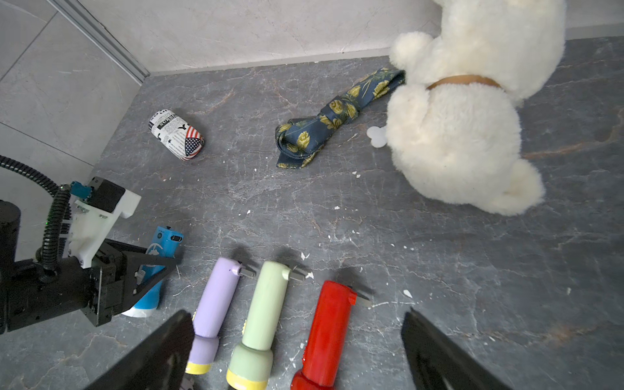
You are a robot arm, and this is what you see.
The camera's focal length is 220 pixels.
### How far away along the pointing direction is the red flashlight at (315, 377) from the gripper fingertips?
~2 inches

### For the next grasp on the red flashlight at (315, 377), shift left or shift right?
right

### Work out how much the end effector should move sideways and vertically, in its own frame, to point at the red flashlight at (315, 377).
1 inch right and 6 inches down

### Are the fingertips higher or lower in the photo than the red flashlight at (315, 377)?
higher

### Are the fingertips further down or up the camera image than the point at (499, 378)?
up

